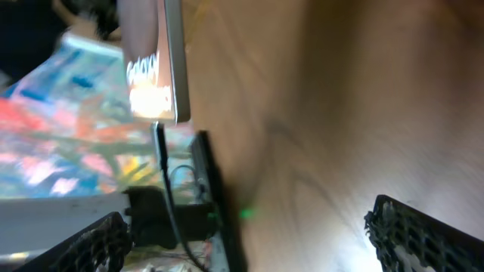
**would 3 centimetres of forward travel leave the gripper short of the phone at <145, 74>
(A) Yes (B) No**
A

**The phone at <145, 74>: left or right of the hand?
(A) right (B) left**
B

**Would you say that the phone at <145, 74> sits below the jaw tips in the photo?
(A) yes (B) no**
B

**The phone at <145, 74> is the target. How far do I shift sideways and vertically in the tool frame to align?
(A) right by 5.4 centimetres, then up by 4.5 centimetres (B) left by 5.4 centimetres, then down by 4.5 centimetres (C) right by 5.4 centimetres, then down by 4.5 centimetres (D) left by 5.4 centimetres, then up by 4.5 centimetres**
D

